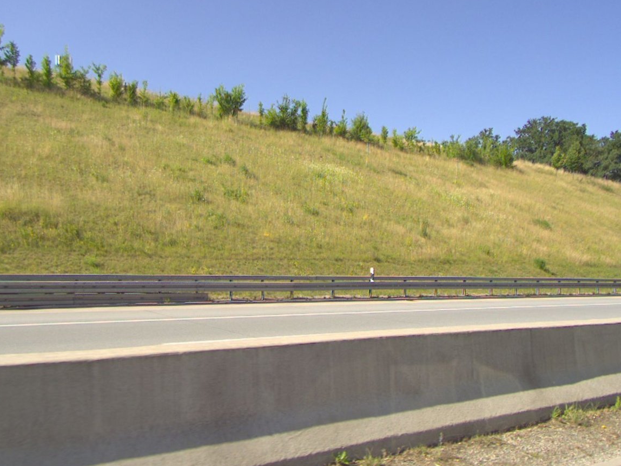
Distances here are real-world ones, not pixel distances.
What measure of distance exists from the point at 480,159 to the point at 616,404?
6977cm

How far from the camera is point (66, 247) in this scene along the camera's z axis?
60.5ft

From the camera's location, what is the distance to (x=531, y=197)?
2257 inches

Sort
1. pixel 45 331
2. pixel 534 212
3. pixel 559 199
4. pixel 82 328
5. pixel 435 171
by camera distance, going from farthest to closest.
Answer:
pixel 559 199, pixel 435 171, pixel 534 212, pixel 82 328, pixel 45 331

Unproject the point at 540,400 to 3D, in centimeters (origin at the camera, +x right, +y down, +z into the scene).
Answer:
(218, 156, 535)

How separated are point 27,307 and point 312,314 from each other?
723 centimetres

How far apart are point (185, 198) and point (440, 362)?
22597 millimetres

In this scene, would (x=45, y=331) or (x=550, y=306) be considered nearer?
(x=45, y=331)

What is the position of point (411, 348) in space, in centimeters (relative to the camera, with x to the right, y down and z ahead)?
(83, 93, 455)

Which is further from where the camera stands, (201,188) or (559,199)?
(559,199)

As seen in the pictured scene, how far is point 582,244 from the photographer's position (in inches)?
1773

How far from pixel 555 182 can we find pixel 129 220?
67.3 meters

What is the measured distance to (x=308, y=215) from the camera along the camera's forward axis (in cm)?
2919

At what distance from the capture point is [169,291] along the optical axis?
16.9 meters

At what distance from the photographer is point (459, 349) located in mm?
4985

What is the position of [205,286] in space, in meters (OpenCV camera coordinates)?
(-3.52, 1.70, 17.54)

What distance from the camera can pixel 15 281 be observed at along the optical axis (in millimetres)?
13898

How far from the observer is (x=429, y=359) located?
15.5ft

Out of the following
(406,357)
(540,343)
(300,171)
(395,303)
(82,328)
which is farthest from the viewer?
(300,171)

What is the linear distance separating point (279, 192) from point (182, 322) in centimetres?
2228

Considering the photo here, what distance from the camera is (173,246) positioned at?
21.3m

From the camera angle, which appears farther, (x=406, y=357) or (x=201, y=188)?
(x=201, y=188)

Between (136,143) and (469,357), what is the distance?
1178 inches
